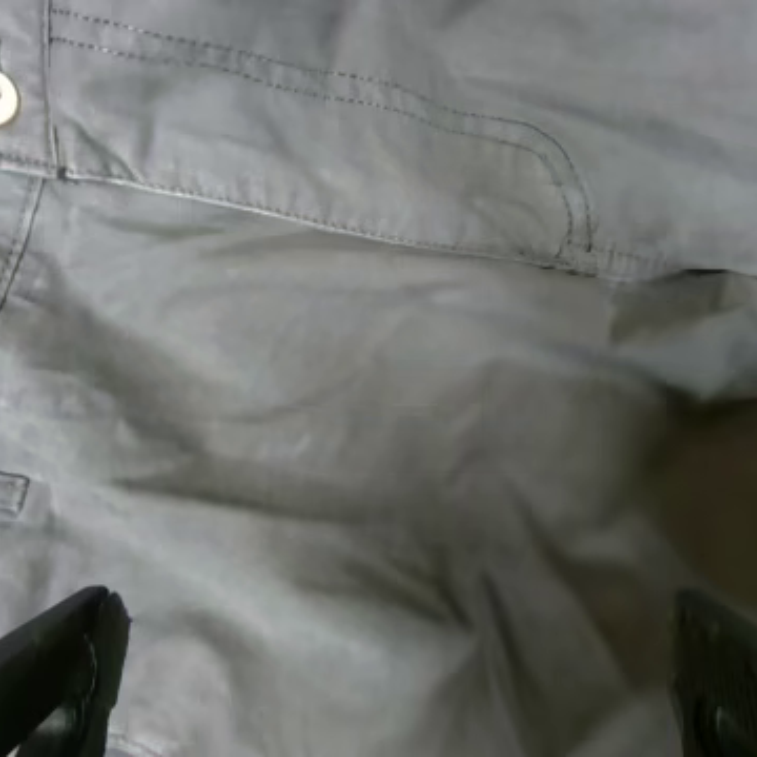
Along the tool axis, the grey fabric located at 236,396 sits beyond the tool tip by 5.0 inches.
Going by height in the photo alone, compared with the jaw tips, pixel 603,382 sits higher.
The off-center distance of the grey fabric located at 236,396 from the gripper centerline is 2.1 inches left.
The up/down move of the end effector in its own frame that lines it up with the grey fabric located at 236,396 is 1.2 inches down.
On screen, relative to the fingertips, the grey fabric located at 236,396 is higher.
